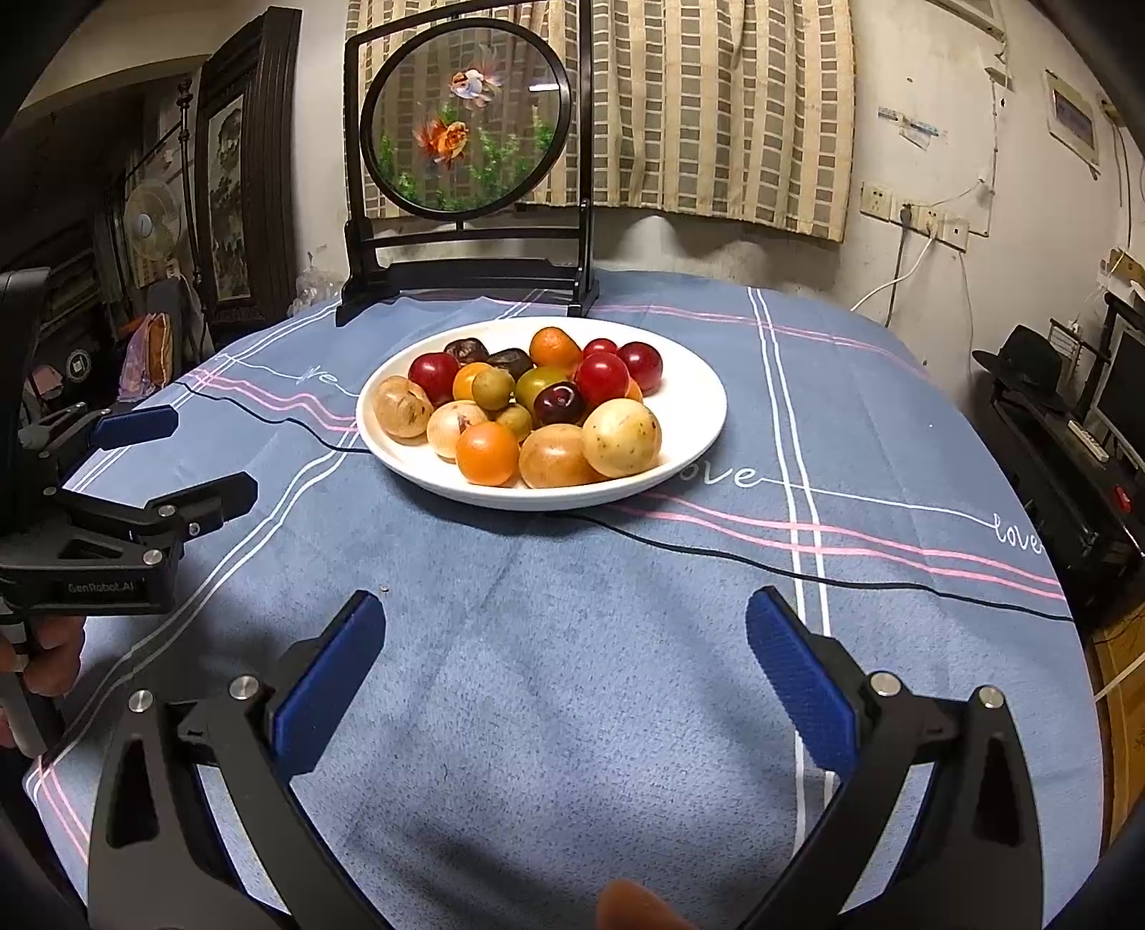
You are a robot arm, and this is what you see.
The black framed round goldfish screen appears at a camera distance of 16 inches.
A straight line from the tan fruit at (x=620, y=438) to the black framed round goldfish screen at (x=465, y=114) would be 20 inches long.
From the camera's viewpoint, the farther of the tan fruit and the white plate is the white plate.
